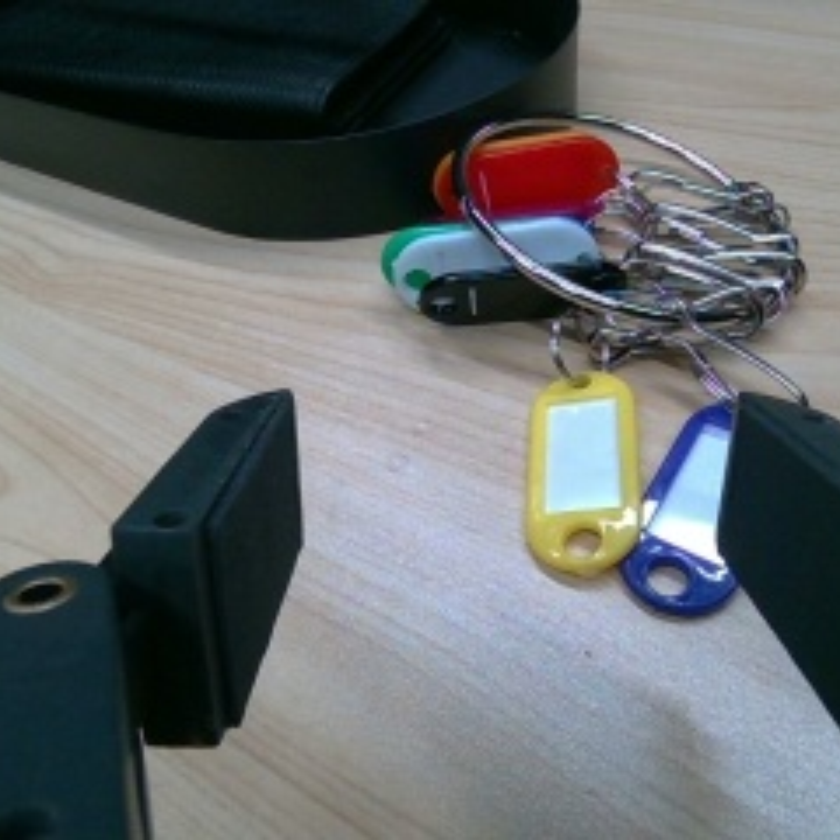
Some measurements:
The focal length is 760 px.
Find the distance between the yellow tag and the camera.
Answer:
139 mm
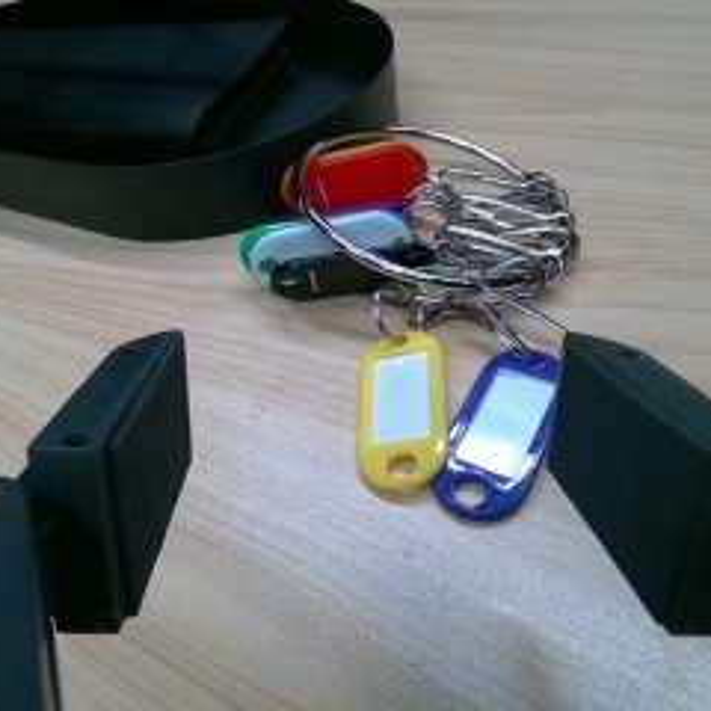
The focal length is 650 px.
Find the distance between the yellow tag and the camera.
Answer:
147 mm
